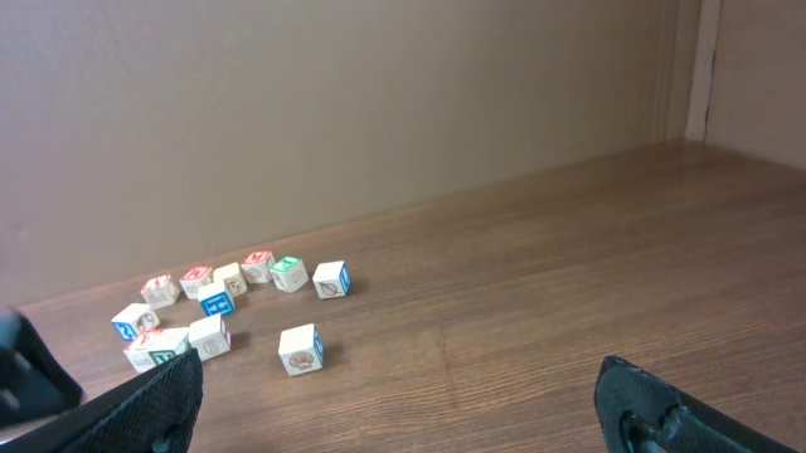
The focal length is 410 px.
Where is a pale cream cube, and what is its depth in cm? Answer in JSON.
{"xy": [208, 337], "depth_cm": 39.5}
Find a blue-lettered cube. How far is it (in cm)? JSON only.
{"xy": [331, 276], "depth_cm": 44.4}
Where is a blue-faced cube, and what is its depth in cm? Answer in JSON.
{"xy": [217, 302], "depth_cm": 46.3}
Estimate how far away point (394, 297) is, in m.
0.431
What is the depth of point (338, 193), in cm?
61.5
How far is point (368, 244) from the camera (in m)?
0.549
